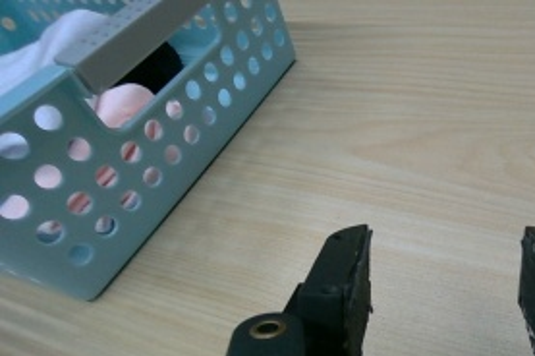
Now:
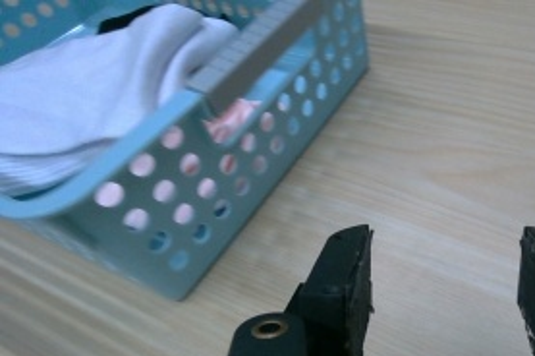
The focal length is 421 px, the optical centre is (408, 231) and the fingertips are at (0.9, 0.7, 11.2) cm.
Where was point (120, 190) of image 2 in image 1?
out of view
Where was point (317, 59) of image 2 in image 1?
[228, 46]
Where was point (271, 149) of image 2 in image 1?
[185, 139]
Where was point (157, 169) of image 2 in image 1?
[33, 152]
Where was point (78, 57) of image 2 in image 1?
out of view
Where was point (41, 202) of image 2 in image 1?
out of view
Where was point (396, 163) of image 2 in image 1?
[321, 143]
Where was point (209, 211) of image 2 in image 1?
[114, 202]
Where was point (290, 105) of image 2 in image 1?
[201, 93]
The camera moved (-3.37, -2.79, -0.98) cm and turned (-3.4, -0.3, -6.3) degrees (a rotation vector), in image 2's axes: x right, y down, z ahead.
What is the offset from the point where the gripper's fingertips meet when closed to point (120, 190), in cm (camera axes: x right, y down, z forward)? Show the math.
Same point in image 1: out of view, so can't triangulate
Depth ≈ 14.5 cm
Right of the camera = (x − centre x) × depth ÷ focal length = (120 − 408) × 14.5 ÷ 421 = -9.9 cm
Down from the camera = (y − centre y) × depth ÷ focal length = (190 − 231) × 14.5 ÷ 421 = -1.4 cm
From the fingertips = (right, down, depth) − fingertips = (-9.9, -1.4, 14.5) − (0.9, 0.7, 11.2) = (-10.8, -2.1, 3.3) cm
Is that point where the fingertips would close? no
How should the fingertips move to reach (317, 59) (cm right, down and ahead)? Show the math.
Same point in image 1: (228, 46)
Lens distortion: small
With the camera's turn undone = (228, 46) rotated by (3.4, 0.3, 6.3) degrees = (249, -3)
Parallax in x = 249 − 317 = -68 px
Pixels from centre = 249 − 408 = -159 px
Depth = (focal length × move right − pixels from centre × move ahead) ÷ parallax = (421 × (-3.37) − (-159) × (-0.98)) ÷ (-68) = (-1418.77 − 155.82) ÷ (-68) = -1574.59 ÷ (-68) = 23.2 cm
Right of the camera = (x − centre x) × depth ÷ focal length = (317 − 408) × 23.2 ÷ 421 = -5.0 cm
Down from the camera = (y − centre y) × depth ÷ focal length = (59 − 231) × 23.2 ÷ 421 = -9.5 cm
From the fingertips = (right, down, depth) − fingertips = (-5.0, -9.5, 23.2) − (0.9, 0.7, 11.2) = (-5.9, -10.2, 12.0) cm
Is that point where the fingertips would close? no
